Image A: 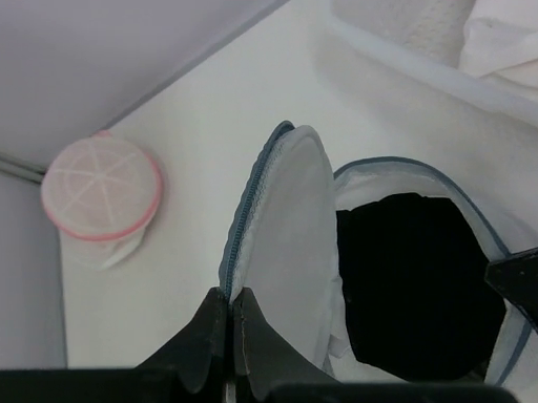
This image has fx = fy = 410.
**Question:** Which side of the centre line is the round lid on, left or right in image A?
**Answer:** Left

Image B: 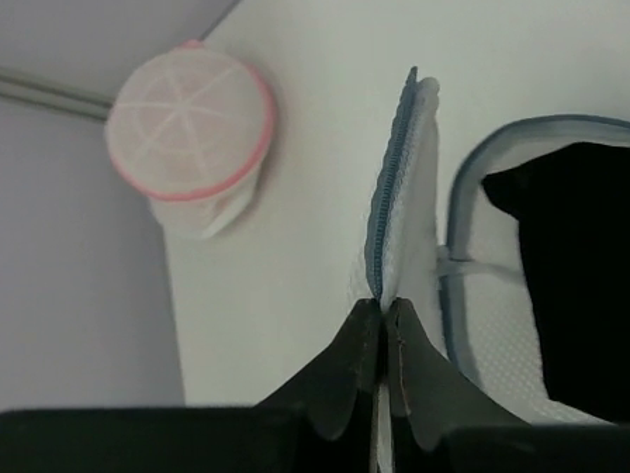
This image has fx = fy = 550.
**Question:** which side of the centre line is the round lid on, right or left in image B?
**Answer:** Left

